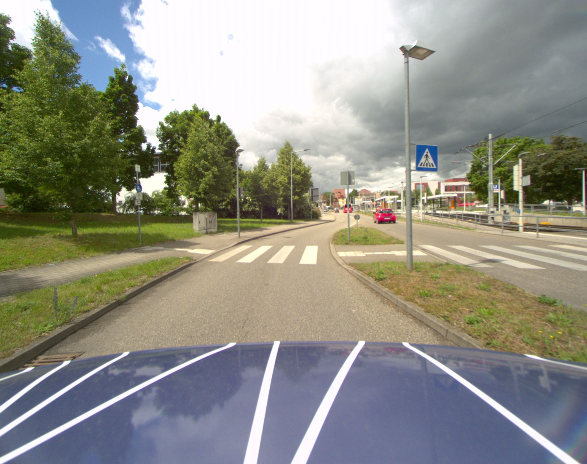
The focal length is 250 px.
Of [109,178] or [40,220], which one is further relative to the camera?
[40,220]

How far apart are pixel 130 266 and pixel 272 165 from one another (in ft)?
69.2

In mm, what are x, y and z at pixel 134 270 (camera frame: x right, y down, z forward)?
(-4346, 1044, 6630)

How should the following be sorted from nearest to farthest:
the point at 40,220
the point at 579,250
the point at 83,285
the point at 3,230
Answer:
the point at 83,285, the point at 579,250, the point at 3,230, the point at 40,220

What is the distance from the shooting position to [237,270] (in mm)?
7402

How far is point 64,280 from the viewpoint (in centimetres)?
585

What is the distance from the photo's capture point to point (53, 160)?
802 cm

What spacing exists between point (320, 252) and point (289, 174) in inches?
862

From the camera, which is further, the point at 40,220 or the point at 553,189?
the point at 553,189

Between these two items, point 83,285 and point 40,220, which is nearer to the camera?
point 83,285

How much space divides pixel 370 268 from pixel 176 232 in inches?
457

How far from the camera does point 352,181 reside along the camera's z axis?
1092 cm

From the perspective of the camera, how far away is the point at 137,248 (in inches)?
404

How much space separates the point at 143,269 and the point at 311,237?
1060 centimetres

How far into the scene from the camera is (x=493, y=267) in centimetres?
726

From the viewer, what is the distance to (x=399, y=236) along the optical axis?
15.4 metres

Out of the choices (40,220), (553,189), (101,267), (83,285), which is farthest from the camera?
(553,189)

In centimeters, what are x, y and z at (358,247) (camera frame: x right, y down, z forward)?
(264, 63, 1074)

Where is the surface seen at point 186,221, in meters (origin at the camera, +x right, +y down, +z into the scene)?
(-10.03, -0.97, 22.70)

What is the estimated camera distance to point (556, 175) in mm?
33251

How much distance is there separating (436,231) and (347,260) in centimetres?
1132

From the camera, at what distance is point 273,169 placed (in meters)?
26.8

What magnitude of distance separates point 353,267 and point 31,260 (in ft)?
31.1
